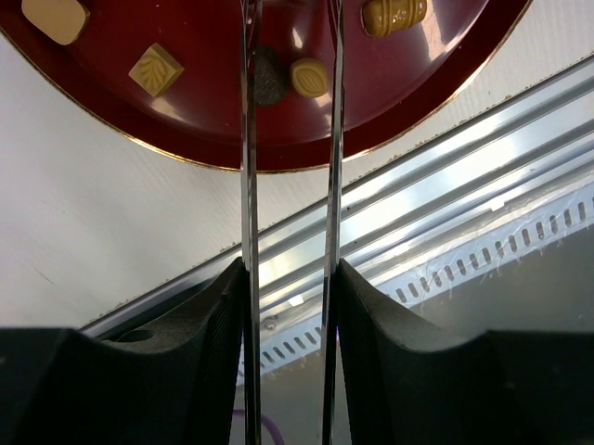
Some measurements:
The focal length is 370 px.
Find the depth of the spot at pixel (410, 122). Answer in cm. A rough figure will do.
22 cm
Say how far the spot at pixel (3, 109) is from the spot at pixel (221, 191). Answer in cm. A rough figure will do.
14 cm
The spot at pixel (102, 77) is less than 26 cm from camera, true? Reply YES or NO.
YES
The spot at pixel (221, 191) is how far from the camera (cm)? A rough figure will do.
26 cm
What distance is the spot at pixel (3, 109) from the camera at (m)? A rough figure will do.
0.22 m
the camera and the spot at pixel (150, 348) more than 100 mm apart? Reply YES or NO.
NO
